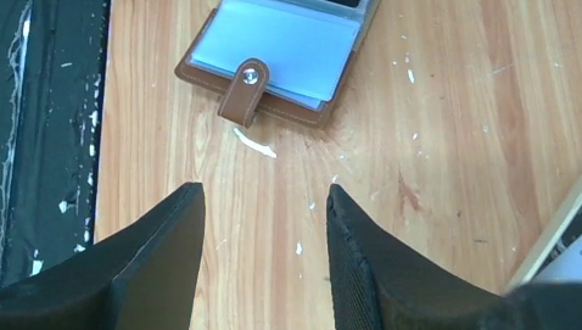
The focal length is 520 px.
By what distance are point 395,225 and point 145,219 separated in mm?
214

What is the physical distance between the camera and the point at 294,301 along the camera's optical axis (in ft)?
1.023

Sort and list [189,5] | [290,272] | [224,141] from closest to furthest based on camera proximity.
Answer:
[290,272] < [224,141] < [189,5]

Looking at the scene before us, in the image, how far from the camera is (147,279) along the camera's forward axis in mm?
88

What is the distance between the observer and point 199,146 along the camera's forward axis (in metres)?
0.344

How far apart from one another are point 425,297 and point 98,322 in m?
0.043

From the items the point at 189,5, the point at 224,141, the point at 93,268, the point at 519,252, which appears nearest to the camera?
the point at 93,268

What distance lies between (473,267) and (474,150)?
2.61 inches

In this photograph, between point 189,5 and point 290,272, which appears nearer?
point 290,272

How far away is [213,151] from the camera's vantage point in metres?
0.341

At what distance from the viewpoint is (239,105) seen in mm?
310

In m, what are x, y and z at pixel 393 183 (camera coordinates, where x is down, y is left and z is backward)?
(0.010, -0.061, -0.313)

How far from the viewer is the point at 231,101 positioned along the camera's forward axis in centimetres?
31.1

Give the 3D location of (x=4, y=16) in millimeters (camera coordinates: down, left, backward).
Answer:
(-116, 224, -395)

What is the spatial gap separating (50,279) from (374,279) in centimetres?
5.1

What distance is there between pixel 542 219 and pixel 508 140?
0.155 ft

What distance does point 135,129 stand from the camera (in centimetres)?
35.6

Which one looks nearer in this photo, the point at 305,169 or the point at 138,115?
the point at 305,169

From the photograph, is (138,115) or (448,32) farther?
(138,115)

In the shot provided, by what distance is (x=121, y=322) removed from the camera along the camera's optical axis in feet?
0.242

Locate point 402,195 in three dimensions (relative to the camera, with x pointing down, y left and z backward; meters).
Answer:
(0.017, -0.065, -0.311)

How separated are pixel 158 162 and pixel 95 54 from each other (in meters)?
0.100

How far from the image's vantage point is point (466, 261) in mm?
296
